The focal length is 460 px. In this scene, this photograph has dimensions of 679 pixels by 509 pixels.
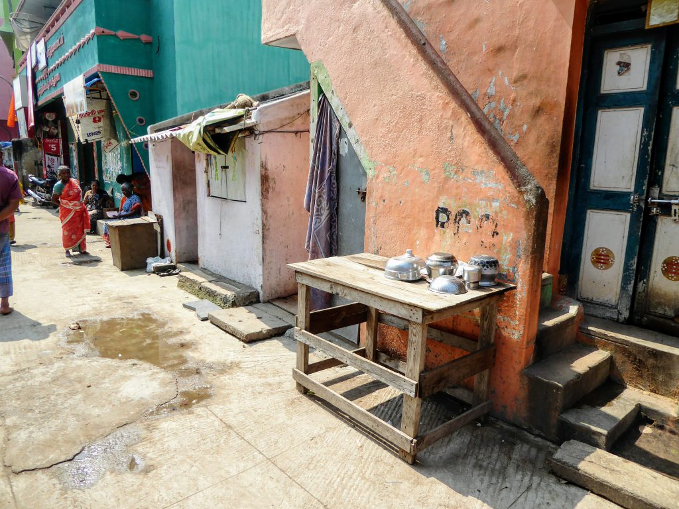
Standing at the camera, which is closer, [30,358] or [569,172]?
[569,172]

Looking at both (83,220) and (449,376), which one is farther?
(83,220)

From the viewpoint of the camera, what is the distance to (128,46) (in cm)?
1064

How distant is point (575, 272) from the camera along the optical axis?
4.04 m

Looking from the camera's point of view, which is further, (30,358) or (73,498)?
(30,358)

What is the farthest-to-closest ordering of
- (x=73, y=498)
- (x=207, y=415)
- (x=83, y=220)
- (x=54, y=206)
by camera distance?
(x=54, y=206)
(x=83, y=220)
(x=207, y=415)
(x=73, y=498)

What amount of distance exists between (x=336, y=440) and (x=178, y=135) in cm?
474

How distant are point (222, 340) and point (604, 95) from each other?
4326 millimetres

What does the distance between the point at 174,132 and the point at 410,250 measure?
15.2ft

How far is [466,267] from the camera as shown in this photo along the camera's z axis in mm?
3119

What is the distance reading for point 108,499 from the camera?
2.65m

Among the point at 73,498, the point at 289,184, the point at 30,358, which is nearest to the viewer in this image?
the point at 73,498

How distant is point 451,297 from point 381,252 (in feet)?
4.47

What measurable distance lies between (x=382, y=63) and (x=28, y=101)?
18.4 meters

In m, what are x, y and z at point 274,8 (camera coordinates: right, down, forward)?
(-0.72, -2.73, 5.16)

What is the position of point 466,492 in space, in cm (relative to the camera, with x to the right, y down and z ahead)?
(74, 139, 272)

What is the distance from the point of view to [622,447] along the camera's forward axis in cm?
302

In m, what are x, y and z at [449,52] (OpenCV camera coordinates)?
(1.02, -1.86, 4.28)

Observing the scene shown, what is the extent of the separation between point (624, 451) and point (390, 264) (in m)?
1.92

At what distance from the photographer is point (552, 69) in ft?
11.8

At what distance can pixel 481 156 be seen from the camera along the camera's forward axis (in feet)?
10.7

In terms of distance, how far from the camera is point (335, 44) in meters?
4.44

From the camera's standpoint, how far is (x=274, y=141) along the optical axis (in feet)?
19.2
